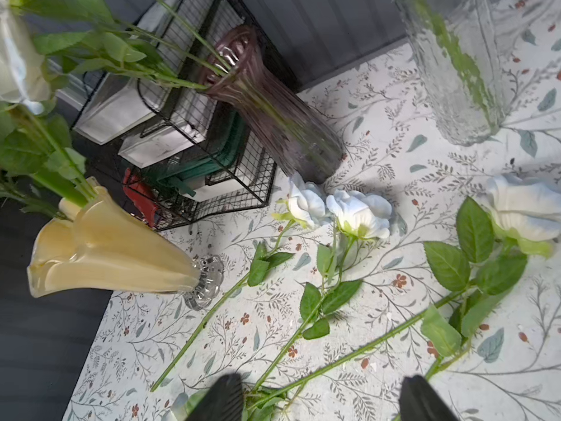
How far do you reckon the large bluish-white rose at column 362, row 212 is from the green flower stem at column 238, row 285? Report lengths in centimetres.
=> approximately 24.4 centimetres
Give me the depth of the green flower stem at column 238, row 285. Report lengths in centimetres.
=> approximately 48.5 centimetres
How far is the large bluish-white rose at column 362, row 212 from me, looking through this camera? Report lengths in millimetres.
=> approximately 361 millimetres
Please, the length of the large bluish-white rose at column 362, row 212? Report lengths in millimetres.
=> approximately 72 millimetres
